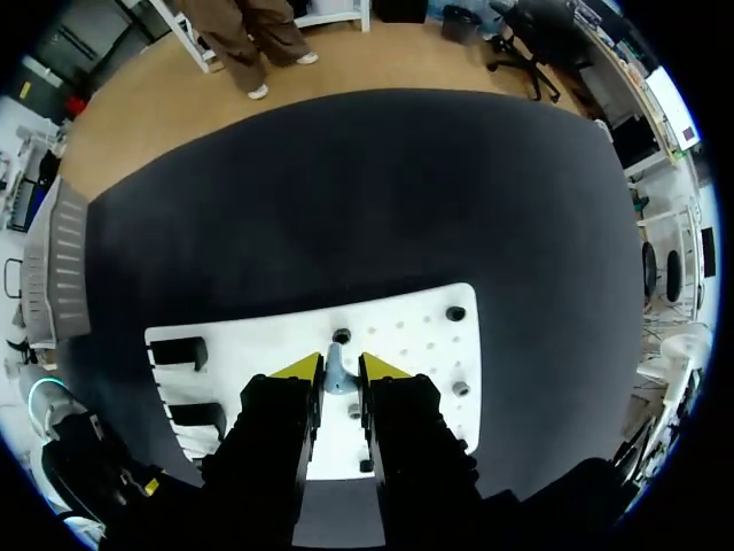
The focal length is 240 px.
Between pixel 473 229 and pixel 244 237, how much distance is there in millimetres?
180

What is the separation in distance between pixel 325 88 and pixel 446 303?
1.318m

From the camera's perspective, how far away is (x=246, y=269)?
17.7 cm

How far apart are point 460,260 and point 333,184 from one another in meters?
0.113

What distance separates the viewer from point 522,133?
0.578 ft

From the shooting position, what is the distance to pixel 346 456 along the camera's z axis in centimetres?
15.8

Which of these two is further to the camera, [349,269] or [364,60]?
[364,60]

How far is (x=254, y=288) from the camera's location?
0.176 meters

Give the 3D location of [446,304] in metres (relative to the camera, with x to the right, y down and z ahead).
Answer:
(0.068, 0.026, 0.163)

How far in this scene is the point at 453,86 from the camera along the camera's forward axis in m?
0.987

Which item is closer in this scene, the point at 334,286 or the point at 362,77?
the point at 334,286

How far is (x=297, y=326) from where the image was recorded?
0.167 metres

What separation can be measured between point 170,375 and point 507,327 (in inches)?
12.01

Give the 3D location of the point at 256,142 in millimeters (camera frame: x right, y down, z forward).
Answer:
(-85, -113, 186)

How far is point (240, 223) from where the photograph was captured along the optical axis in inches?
7.09

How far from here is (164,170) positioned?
0.191m

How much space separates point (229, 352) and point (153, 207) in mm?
175

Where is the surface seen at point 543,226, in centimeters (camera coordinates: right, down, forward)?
(17.6, -3.8, 17.0)

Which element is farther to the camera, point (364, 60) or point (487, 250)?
point (364, 60)

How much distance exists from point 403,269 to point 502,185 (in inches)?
4.72

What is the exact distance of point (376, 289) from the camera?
0.564 feet
